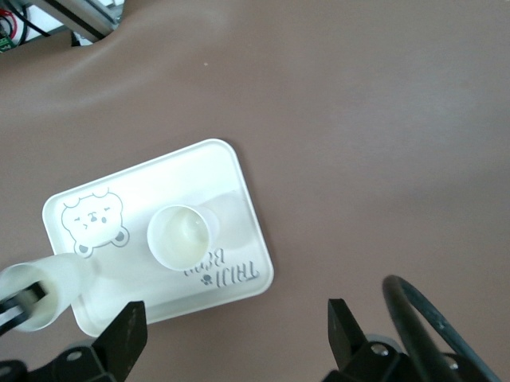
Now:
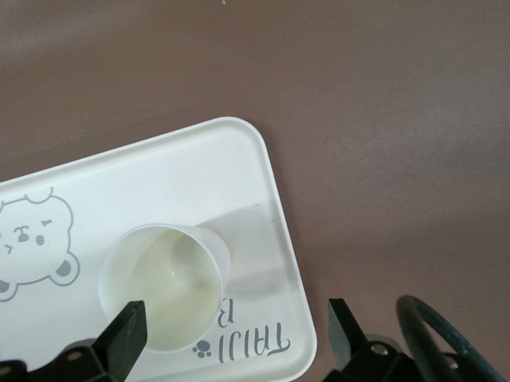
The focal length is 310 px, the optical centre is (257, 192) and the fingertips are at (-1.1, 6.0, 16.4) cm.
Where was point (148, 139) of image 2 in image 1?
[165, 155]
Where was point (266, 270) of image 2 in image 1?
[241, 230]
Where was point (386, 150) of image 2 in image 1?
[311, 152]
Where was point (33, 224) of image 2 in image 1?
[98, 210]
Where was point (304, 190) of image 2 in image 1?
[261, 180]
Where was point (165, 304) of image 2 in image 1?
[182, 251]
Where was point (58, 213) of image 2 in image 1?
[113, 203]
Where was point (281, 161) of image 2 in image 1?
[247, 163]
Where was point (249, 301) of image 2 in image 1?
[232, 249]
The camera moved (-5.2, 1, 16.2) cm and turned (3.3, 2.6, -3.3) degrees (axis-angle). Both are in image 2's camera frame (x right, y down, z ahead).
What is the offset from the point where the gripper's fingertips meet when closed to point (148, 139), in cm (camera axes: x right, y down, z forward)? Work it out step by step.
Match in image 1: (165, 155)
Lens distortion: small
With the camera's turn undone = (165, 155) rotated by (-3.3, -2.6, 3.3) degrees = (152, 167)
Disparity in y = 167 - 139 = 28 px
Pixels from centre = 167 - 192 = -25 px
Depth = (focal length * move down - pixels from centre * move ahead) / disparity = (310 * 1 - (-25) * 16.2) / 28 = (310 - (-405)) / 28 = 715 / 28 = 25.5 cm
Right of the camera = (x - centre x) * depth / focal length = (148 - 257) * 25.5 / 310 = -9.0 cm
Down from the camera = (y - centre y) * depth / focal length = (139 - 192) * 25.5 / 310 = -4.4 cm
Offset = (right, down, depth) - fingertips = (-9.0, -4.4, 25.5) - (-1.1, 6.0, 16.4) = (-7.9, -10.4, 9.1) cm
Between the fingers? no
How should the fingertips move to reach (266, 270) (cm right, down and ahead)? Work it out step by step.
Match in image 1: (241, 230)
Lens distortion: small
With the camera's turn undone = (241, 230) rotated by (-3.3, -2.6, 3.3) degrees = (224, 247)
Disparity in x = 224 - 266 = -42 px
Pixels from centre = 224 - 257 = -33 px
Depth = (focal length * move right - pixels from centre * move ahead) / disparity = (310 * (-5.2) - (-33) * 16.2) / (-42) = (-1612 - (-534.6)) / (-42) = -1077.4 / (-42) = 25.7 cm
Right of the camera = (x - centre x) * depth / focal length = (266 - 257) * 25.7 / 310 = 0.7 cm
Down from the camera = (y - centre y) * depth / focal length = (270 - 192) * 25.7 / 310 = 6.5 cm
Offset = (right, down, depth) - fingertips = (0.7, 6.5, 25.7) - (-1.1, 6.0, 16.4) = (1.8, 0.5, 9.3) cm
Between the fingers? no
